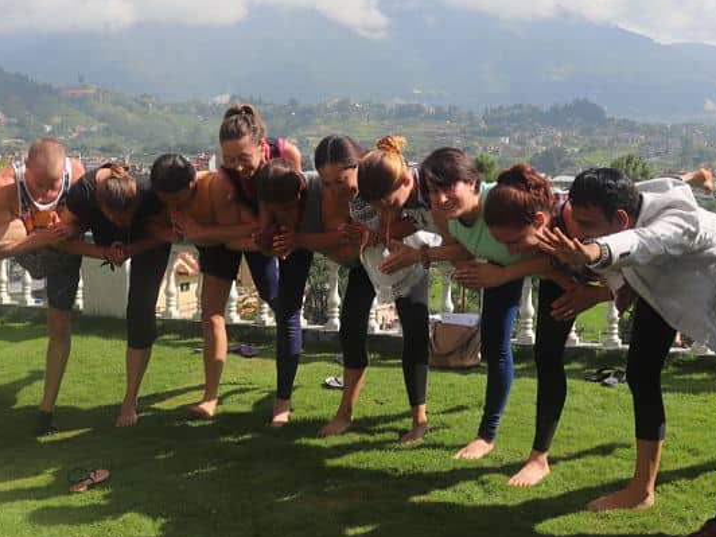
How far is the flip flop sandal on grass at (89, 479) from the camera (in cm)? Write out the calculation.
Endpoints: (68, 483), (110, 477)
True size ~ 23.4 cm
Size in pixels = sqrt((110 - 68)**2 + (483 - 477)**2) = 42 px
Focal length ~ 890 px
Depth = focal length * true size / size in pixels = 890 * 23.4 / 42 = 495.9 cm
